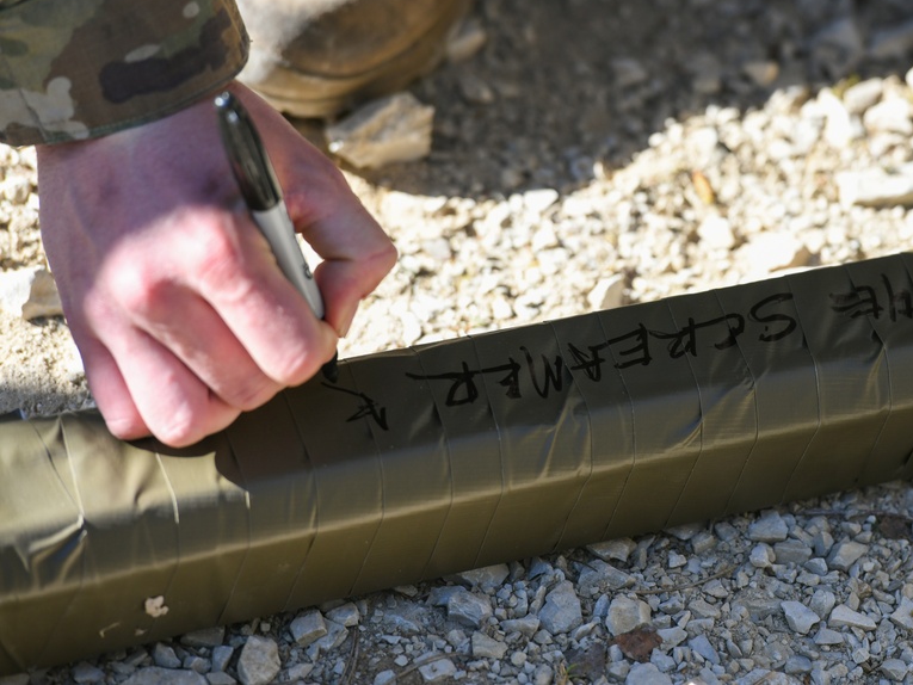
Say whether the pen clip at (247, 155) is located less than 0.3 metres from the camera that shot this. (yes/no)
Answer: no
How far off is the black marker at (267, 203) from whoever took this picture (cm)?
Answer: 65.8
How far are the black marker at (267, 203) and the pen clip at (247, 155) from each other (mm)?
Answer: 21
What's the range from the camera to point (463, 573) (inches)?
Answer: 29.6
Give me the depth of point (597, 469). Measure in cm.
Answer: 73.5
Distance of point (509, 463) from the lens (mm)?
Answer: 726
